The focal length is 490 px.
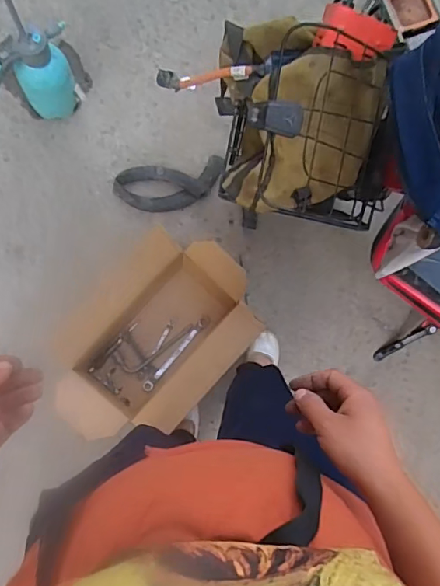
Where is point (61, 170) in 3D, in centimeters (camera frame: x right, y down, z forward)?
(-43.0, -32.9, 139.0)

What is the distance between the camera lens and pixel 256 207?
0.85m

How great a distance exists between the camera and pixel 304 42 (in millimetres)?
825

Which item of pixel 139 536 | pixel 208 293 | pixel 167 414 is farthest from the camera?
pixel 208 293

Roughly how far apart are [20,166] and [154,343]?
596 mm

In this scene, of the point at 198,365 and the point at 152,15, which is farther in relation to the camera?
the point at 152,15

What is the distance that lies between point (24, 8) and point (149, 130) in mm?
443

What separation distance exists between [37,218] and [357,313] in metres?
0.96

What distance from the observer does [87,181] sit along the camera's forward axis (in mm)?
1400

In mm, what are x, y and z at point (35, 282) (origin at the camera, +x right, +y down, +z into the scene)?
(-503, -26, 1379)

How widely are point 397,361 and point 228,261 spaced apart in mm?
671

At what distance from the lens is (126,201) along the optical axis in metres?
1.40

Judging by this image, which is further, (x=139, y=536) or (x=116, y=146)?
(x=116, y=146)

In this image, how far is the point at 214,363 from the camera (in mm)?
1134

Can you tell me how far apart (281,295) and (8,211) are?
0.79m

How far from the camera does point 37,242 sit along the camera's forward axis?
1.38 meters

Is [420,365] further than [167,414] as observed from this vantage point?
Yes

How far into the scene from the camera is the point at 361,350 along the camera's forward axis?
149.4 centimetres

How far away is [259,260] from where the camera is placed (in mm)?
1447

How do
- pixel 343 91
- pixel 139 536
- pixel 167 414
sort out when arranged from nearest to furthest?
1. pixel 139 536
2. pixel 343 91
3. pixel 167 414

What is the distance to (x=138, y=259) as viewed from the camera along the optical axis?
1.18m

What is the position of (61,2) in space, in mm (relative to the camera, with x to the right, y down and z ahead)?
(-428, -782, 1420)

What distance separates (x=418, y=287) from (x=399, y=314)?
26.0 centimetres
